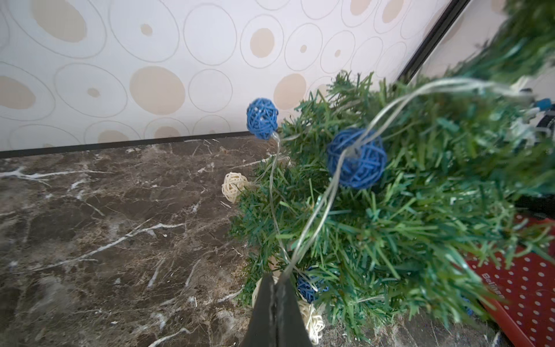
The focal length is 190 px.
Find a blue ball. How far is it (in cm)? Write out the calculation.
Position in the image: (261, 111)
Edges: (247, 118), (276, 119)
Apparent span = √((276 − 247)² + (119 − 118)²) = 29 px
Real span ≈ 2.1 cm
Distance from the camera = focal length × real span ÷ apparent span = 190 × 2.1 ÷ 29 = 13.8 cm
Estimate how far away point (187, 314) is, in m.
0.286
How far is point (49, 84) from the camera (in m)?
0.342
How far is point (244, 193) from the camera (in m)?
0.200
